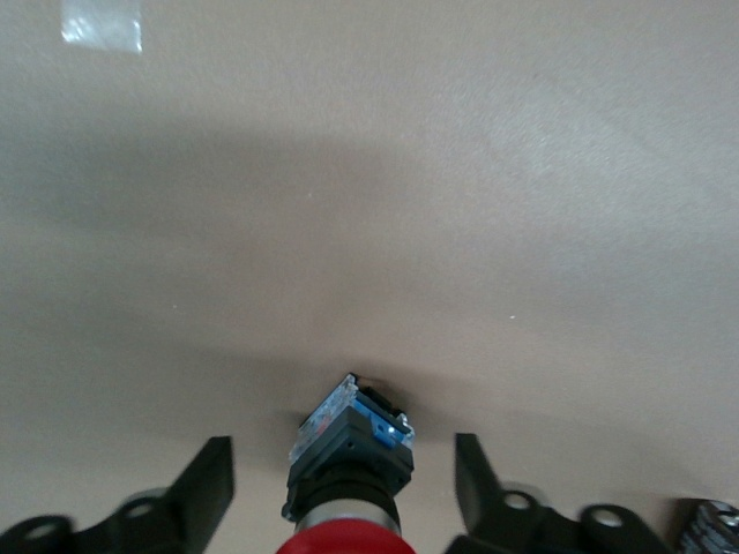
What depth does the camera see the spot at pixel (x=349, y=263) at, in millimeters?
163
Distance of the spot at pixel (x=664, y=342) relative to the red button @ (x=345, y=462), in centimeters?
13.3
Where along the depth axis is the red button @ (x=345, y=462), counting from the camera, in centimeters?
14.1
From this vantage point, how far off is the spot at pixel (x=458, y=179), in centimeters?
15.6
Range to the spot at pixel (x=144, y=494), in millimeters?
186
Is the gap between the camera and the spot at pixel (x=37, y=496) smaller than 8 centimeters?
no
